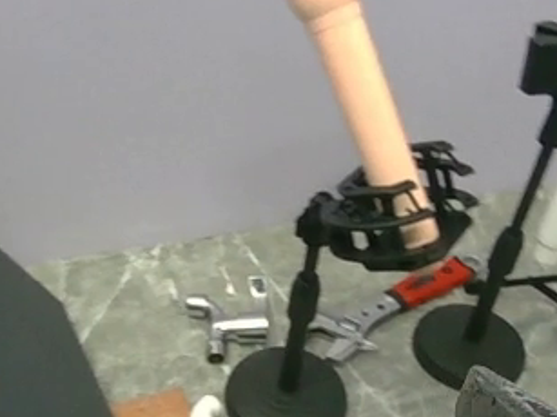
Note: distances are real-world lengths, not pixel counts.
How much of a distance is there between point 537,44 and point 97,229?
1.528 ft

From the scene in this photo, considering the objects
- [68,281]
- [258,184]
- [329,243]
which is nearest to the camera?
[329,243]

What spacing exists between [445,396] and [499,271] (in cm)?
12.6

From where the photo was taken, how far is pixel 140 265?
82.1 centimetres

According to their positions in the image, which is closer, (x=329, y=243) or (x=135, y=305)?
(x=329, y=243)

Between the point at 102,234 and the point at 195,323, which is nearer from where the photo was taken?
the point at 195,323

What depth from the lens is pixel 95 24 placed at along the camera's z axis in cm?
69.0

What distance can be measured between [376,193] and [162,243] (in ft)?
1.365

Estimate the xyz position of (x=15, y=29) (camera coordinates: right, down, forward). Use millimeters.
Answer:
(-221, -148, 668)

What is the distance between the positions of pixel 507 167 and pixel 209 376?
0.486 m

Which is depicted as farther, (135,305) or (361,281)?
(361,281)

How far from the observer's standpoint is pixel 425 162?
21.02 inches

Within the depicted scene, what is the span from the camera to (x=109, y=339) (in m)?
0.731

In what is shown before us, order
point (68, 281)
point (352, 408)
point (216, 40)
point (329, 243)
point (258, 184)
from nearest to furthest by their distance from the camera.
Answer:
point (329, 243)
point (352, 408)
point (216, 40)
point (68, 281)
point (258, 184)

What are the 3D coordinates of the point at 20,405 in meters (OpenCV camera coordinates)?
(-0.155, 0.118, 0.457)

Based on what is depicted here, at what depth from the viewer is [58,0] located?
66.8 centimetres

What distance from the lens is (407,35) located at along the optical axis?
81.4 cm

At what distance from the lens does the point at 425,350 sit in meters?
0.741

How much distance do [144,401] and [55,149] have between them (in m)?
0.256

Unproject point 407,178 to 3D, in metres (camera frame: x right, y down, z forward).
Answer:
(0.082, -0.018, 0.505)

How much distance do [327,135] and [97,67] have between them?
0.855 feet

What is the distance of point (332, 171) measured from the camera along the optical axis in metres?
0.885

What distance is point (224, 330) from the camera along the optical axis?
73.3 cm
